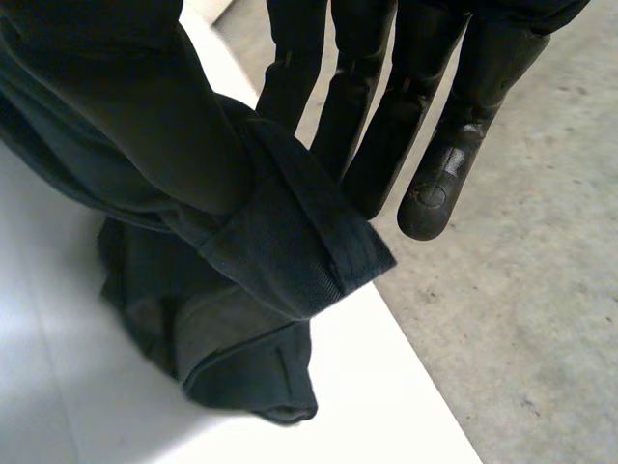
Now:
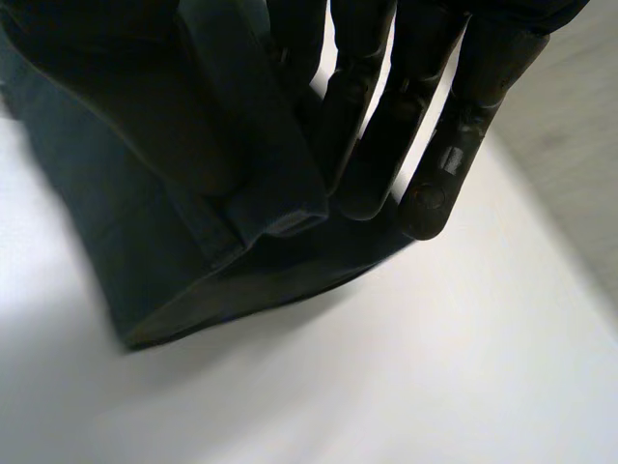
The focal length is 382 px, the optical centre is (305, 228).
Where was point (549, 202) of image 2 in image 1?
[433, 353]
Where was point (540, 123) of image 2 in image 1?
[422, 278]
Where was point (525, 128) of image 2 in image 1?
[410, 280]
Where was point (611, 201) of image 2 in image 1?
[484, 355]
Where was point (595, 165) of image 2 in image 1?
[468, 321]
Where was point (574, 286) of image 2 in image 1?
[460, 443]
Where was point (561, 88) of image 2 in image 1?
[437, 250]
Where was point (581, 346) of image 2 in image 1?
out of view
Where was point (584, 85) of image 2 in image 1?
[454, 250]
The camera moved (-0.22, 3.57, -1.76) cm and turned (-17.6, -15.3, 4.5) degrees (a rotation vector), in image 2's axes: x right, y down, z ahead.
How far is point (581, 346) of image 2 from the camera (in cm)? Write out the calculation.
Same point in image 1: out of view, so can't triangulate
Depth ≈ 50.8 cm
